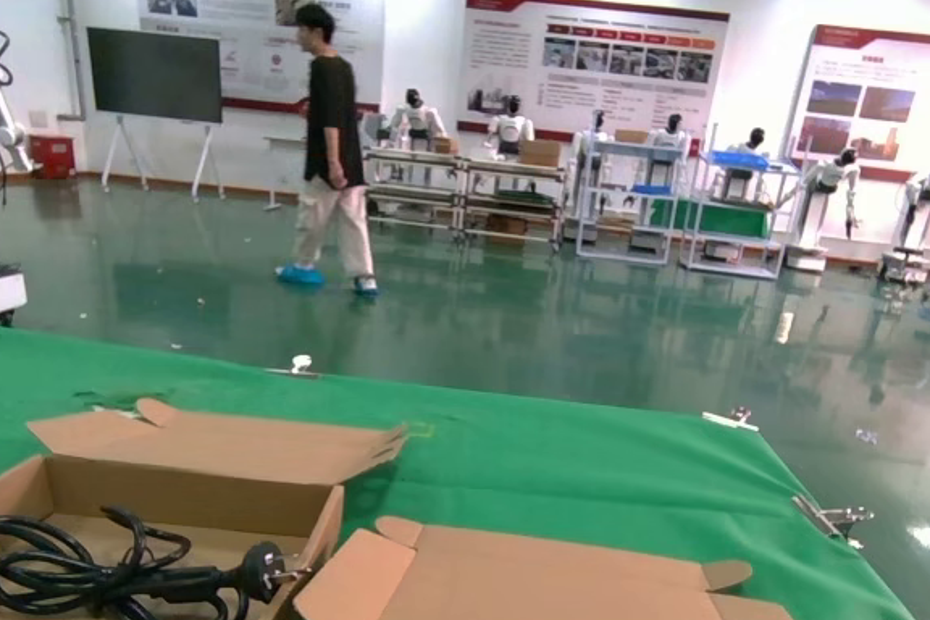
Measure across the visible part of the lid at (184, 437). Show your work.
Physical size ≈ 31.1 cm
Edges: (36, 421), (391, 460)
Size in the image = sqrt((391 - 36)^2 + (460 - 421)^2) = 357 px
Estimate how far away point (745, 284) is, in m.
6.12
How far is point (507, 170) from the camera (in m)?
5.94
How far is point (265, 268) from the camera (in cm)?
483.7
